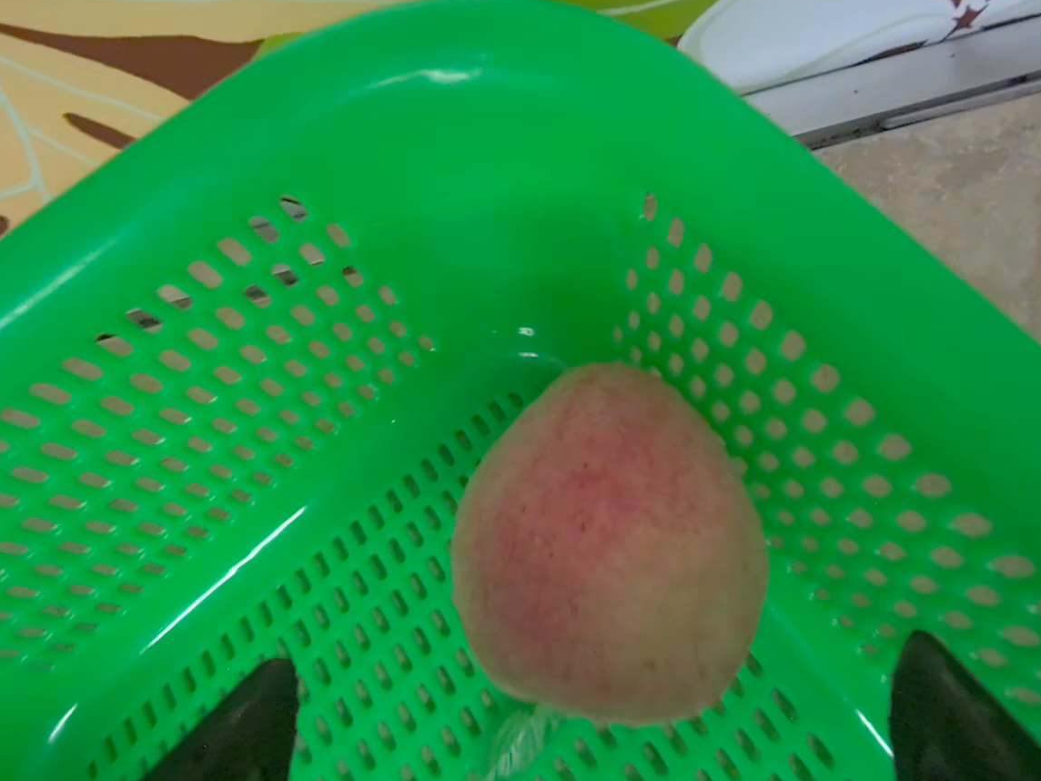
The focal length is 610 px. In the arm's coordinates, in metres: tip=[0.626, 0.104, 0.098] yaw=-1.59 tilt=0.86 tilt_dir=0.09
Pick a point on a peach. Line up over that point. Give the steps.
Peach: at (610, 555)
Going straight down, the gripper lands at: (562, 684)
Error right in the image ≈ 0.009 m
Error up in the image ≈ 0.019 m
Image right, in the arm's axes = (cos(yaw), sin(yaw)) = (cos(-1.59), sin(-1.59)) = (-0.019, -1.000)
Image up, in the arm's axes = (-sin(yaw), cos(yaw)) = (1.000, -0.019)
Move = error right × image right + error up × image up = 0.009 × (-0.019, -1.000) + 0.019 × (1.000, -0.019) = (0.019, -0.009) m
New position = tip + move = (0.626, 0.104) + (0.019, -0.009) = (0.645, 0.095) m
Distance to move = √(0.019² + (-0.009)²) = 0.021 m
Already lined up (within 0.02 m)? 0.021 ≥ 0.02, so no
